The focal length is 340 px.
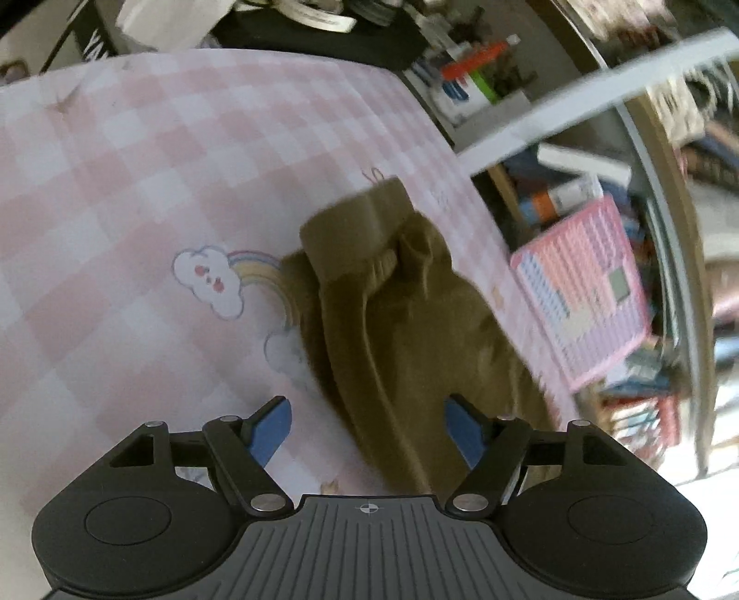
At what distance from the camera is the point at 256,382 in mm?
156

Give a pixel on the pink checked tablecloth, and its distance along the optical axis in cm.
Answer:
(139, 185), 13.4 cm

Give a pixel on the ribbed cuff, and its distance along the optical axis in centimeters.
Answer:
[358, 231], 15.7 centimeters

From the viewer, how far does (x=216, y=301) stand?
153mm

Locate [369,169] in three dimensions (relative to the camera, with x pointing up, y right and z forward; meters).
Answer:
(0.133, -0.001, 0.288)

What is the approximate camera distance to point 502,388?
0.266 meters

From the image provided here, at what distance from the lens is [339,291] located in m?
0.149

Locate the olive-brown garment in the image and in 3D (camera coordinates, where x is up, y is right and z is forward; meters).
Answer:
(407,337), at (-0.011, 0.020, 0.187)

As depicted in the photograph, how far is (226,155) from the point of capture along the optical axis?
179 mm

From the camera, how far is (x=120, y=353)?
113 millimetres

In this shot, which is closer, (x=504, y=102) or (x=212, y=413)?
(x=212, y=413)

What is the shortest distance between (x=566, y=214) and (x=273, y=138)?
460 millimetres

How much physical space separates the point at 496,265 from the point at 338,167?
27.8cm

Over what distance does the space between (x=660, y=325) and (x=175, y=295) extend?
2.441ft

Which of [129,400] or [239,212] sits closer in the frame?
[129,400]

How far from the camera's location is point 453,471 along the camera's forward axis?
0.194 meters

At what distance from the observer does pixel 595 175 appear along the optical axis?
402 mm

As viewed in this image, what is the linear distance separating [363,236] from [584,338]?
1.754 ft

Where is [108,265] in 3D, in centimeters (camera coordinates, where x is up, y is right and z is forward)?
(2.3, -11.4, 11.6)

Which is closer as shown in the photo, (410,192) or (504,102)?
(410,192)
